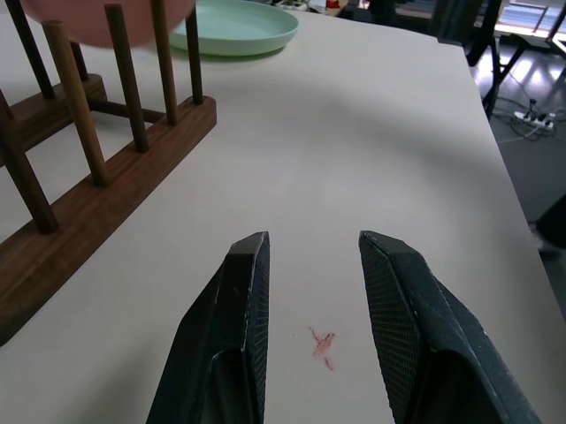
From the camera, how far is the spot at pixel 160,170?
0.223 meters.
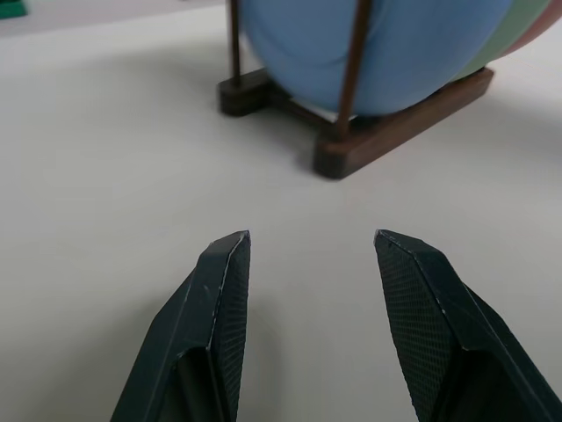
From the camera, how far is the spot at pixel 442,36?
0.156 meters.
